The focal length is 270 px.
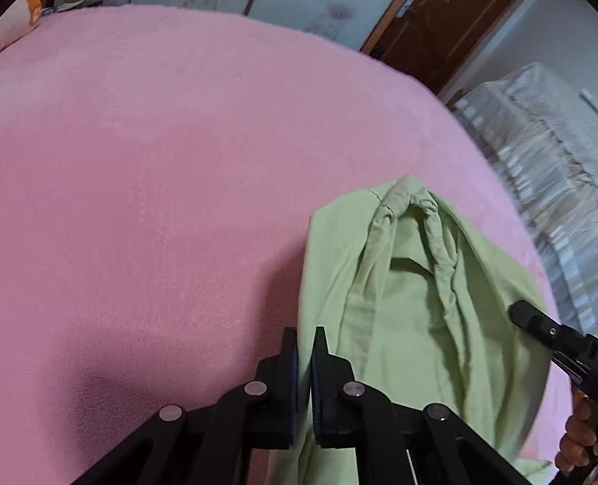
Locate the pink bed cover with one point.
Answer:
[144, 197]

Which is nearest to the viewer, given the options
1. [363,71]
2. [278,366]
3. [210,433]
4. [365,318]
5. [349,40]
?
[210,433]

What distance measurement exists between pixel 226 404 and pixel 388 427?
0.050 meters

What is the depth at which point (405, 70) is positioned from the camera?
2010mm

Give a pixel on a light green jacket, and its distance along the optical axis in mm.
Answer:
(414,303), 187 mm

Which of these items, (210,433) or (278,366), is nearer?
(210,433)

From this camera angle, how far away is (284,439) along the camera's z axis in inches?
2.57

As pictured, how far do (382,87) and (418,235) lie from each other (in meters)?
0.456

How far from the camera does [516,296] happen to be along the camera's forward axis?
0.190 meters

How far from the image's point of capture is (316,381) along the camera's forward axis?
0.279 ft

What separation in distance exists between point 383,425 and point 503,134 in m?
1.511

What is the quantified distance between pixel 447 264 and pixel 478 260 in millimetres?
34

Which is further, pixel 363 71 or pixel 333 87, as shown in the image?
pixel 363 71

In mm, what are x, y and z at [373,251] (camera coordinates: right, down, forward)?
(48, 5, 170)

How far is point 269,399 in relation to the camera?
7.7 cm

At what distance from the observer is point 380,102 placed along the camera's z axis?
0.419 metres

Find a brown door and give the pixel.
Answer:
(453,15)

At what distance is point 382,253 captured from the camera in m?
0.175

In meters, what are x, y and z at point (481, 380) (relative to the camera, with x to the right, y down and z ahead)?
(0.152, 0.110, 0.165)

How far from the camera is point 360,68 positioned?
1.765 ft
